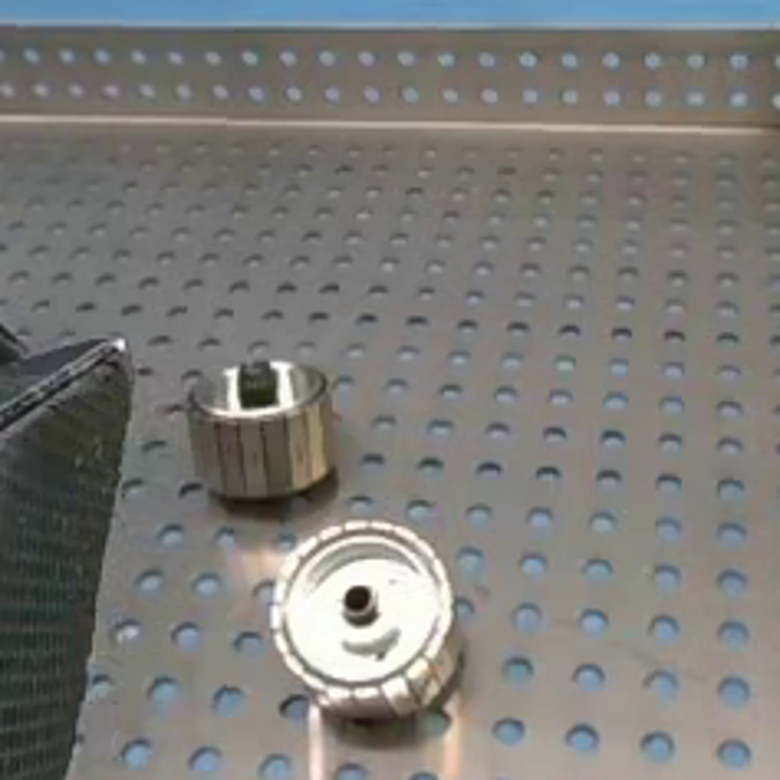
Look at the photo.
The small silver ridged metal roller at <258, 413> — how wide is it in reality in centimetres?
Roughly 3 cm.
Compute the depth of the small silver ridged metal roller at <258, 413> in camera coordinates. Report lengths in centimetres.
I'd say 30 cm.
